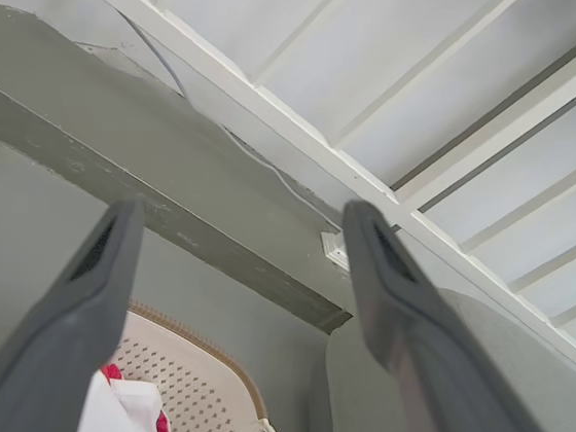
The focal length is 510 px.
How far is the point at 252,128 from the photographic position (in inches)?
42.23

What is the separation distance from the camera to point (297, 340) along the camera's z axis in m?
0.926

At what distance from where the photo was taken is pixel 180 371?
57.4 cm

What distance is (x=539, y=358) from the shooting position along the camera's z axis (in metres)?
0.718

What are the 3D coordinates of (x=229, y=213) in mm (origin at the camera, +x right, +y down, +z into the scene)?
(-103, -6, 887)

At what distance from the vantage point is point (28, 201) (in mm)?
660

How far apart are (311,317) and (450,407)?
0.924 m

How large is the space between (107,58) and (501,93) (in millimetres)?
780

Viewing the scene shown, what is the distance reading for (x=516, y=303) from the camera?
119.7cm

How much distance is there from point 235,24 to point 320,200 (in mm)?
442

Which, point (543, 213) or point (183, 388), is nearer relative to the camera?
point (183, 388)

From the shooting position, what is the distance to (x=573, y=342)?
4.278 ft

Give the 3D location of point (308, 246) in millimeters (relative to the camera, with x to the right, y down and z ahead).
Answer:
(38, 59, 1026)

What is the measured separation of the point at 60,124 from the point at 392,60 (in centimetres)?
61.6

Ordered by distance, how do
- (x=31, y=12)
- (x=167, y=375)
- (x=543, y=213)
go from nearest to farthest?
(x=167, y=375)
(x=31, y=12)
(x=543, y=213)

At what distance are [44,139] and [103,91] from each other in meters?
0.177

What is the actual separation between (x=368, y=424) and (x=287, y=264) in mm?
338

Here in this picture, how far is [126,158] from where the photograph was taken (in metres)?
0.761

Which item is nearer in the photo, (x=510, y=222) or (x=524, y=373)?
(x=524, y=373)

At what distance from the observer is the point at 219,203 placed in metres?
0.878

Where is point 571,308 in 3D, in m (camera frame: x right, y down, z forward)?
(0.668, 0.216, 1.288)

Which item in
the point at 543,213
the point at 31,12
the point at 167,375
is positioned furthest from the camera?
the point at 543,213
